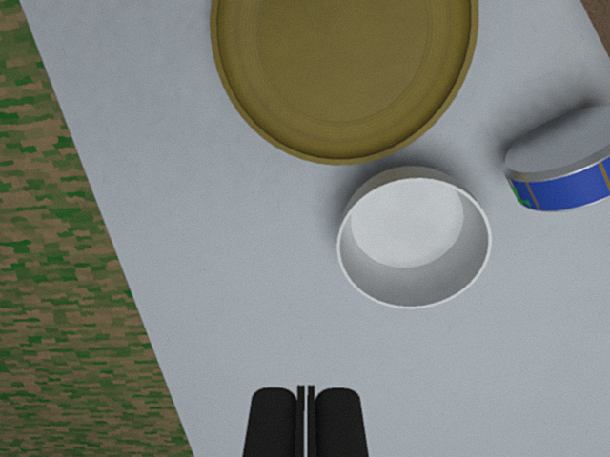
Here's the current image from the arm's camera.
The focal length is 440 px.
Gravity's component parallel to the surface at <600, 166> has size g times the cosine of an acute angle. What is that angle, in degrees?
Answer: 85
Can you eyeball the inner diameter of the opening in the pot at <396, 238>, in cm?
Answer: 11
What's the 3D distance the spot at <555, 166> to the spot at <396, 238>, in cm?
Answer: 15
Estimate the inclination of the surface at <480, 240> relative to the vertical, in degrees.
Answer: 4
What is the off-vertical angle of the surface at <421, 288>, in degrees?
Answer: 7
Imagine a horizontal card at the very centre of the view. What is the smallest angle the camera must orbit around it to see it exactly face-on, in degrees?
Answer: 29
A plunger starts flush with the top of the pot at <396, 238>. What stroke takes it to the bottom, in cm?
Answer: 5
